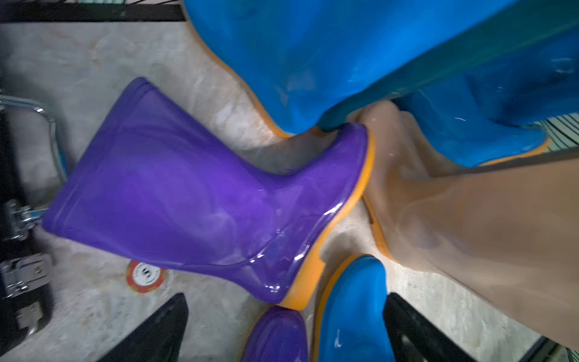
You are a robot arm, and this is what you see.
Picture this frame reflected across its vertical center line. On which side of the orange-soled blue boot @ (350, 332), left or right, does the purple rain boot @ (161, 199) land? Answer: right
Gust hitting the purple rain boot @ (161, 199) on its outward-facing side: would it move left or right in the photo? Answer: right
